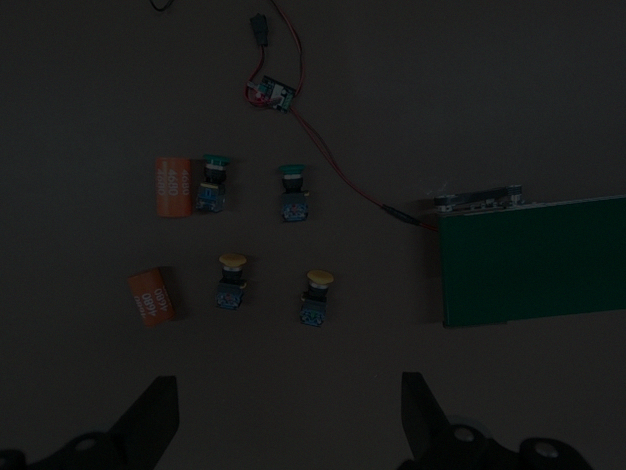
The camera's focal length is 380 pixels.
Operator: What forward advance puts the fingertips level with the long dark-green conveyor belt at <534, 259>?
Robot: About 32.3 centimeters.
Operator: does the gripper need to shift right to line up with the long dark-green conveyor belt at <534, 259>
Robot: Yep.
